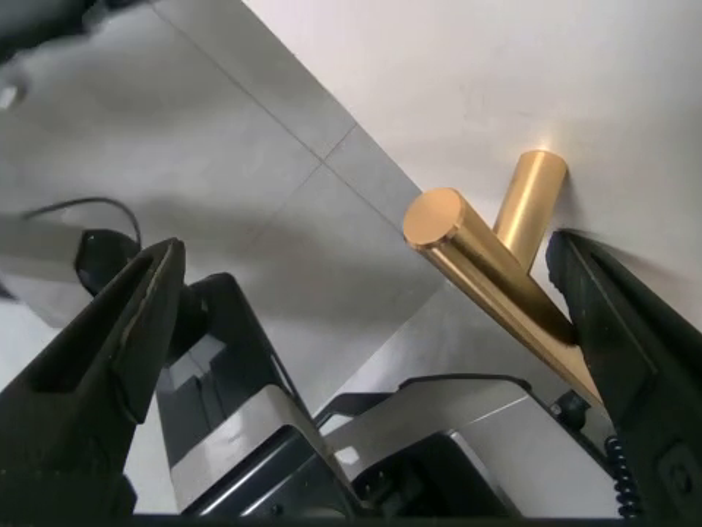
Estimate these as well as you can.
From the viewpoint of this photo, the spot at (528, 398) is 72 centimetres away.
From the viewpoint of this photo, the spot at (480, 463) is 74 centimetres away.
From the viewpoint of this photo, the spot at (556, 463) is 70 centimetres away.
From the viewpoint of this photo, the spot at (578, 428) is 70 centimetres away.
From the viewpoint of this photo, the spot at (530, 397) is 72 centimetres away.
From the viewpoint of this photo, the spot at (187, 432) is 60 centimetres away.
